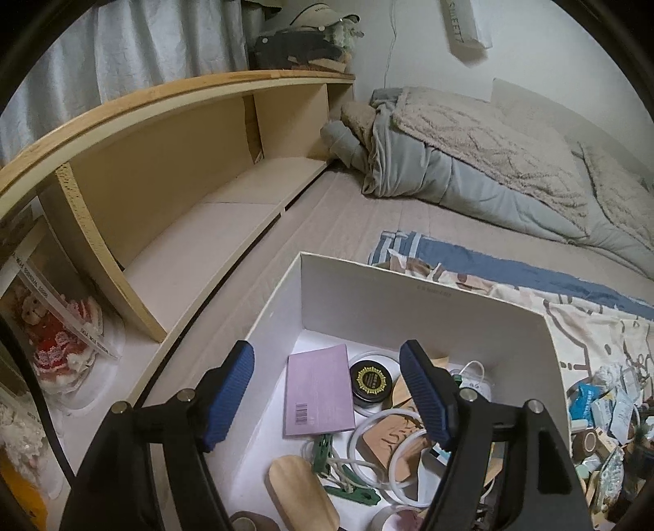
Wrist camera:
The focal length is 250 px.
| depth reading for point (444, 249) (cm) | 41.8 |
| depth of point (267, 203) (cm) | 52.4 |
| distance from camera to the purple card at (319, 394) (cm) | 22.3 |
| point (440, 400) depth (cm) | 7.1 |
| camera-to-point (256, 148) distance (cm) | 74.4 |
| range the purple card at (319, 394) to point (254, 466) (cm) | 9.7 |
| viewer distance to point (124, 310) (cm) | 25.1 |
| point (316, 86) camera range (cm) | 56.2 |
